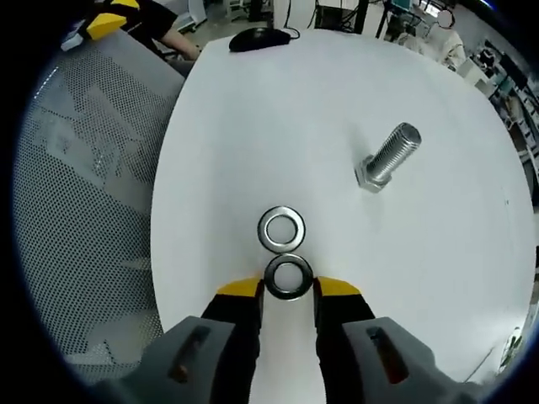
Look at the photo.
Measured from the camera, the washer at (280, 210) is 14 centimetres away.
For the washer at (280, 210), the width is 4 centimetres.
